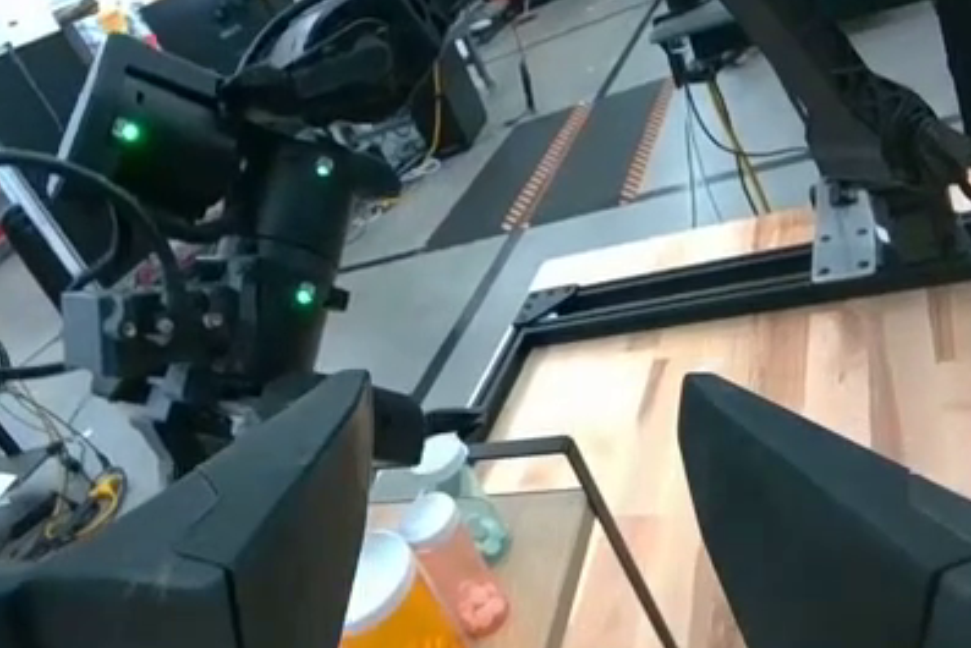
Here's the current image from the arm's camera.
Assess: does a 6cm forward motion of the gripper leave the fingertips short of the white cap at column 382, row 580?
Yes.
Should the white cap at column 382, row 580 go left or right, in this view, to end up in line with the gripper?
Right.
Gripper should approach the white cap at column 382, row 580. Up or down in the image?
Down.
